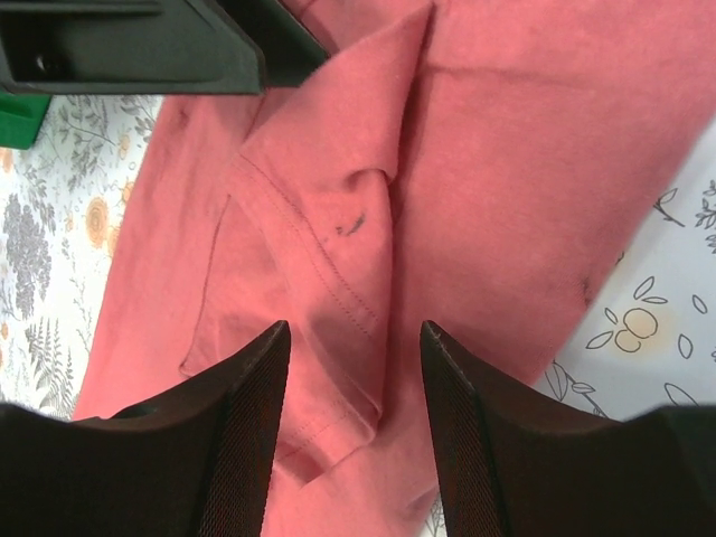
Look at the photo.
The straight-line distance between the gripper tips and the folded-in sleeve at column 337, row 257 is 30mm.
